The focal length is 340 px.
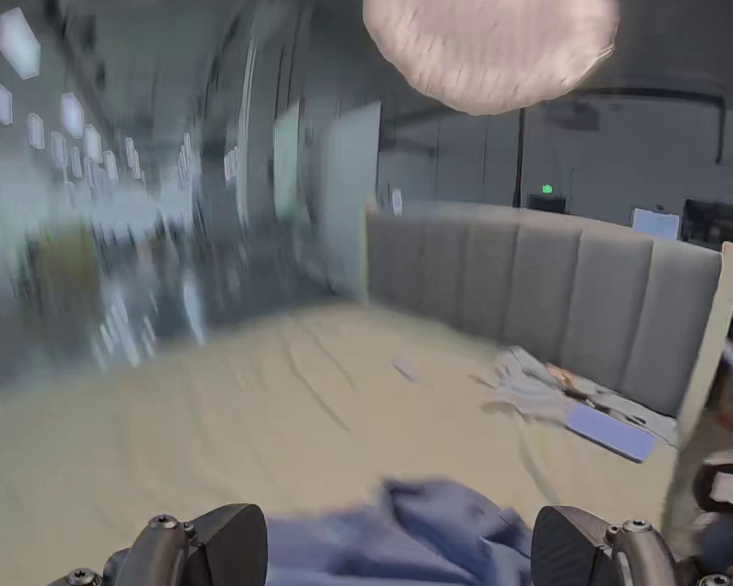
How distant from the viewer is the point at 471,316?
923 millimetres

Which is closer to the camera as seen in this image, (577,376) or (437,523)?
(437,523)

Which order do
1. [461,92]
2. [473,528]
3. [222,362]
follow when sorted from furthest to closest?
1. [461,92]
2. [222,362]
3. [473,528]

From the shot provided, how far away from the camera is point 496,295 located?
846mm

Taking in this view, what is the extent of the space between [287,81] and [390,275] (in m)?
6.204

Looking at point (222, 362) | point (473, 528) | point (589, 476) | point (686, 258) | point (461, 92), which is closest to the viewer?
point (473, 528)

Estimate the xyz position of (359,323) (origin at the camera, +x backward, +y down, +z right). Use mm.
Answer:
(-1096, 97, -25)

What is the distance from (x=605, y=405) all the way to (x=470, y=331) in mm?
456

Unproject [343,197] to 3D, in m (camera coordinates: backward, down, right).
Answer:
(-3.426, -0.987, -0.249)

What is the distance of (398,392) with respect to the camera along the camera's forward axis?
651 millimetres

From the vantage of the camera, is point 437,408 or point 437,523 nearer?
point 437,523

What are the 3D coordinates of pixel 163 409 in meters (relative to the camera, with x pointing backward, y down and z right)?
(-0.588, 0.218, -0.425)

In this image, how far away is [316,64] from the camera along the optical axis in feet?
21.084

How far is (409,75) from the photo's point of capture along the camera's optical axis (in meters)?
1.190

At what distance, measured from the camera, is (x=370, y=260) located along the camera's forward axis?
1.289 m

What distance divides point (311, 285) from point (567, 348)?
3758 millimetres

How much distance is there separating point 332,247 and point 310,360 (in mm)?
3043

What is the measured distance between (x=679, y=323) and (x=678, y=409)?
0.188 meters

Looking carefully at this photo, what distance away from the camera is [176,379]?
71.7cm

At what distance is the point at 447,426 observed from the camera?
0.528 m

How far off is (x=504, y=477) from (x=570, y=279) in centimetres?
49.0

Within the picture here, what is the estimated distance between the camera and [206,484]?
0.393 metres

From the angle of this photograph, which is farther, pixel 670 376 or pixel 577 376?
pixel 577 376
